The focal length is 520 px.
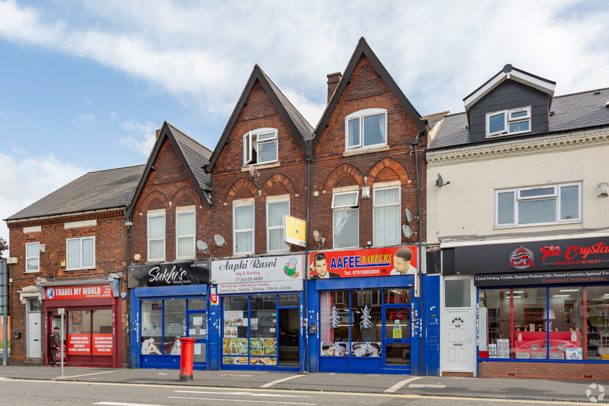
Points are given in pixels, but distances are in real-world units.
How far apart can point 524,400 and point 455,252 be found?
527 centimetres

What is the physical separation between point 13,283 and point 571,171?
2264cm

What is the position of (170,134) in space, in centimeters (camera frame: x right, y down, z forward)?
(-538, -273, 2100)

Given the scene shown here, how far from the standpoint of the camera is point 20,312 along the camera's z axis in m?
23.0

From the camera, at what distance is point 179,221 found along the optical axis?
67.6 feet

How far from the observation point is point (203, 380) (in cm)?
1560

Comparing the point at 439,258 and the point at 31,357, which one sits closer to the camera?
the point at 439,258

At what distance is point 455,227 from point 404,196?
1.87m

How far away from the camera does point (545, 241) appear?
14.6 metres

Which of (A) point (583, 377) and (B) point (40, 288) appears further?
(B) point (40, 288)

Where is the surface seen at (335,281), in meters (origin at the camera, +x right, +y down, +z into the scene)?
(1.02, 2.57, 17.19)

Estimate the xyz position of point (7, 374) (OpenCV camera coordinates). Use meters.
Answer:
(-10.60, 6.13, 18.64)

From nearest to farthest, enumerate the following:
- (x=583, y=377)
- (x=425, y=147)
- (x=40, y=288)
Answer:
(x=583, y=377)
(x=425, y=147)
(x=40, y=288)

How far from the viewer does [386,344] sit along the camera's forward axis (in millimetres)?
16453

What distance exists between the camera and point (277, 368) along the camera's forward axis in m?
18.0

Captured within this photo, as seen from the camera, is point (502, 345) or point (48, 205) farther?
point (48, 205)

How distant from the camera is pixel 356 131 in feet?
58.7

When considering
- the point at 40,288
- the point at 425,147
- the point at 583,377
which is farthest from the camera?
the point at 40,288

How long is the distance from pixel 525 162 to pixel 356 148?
5.30 m

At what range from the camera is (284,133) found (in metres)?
19.0

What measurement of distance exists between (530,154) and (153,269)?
46.2 feet

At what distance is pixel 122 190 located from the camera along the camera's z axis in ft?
76.8

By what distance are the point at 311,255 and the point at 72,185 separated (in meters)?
14.6
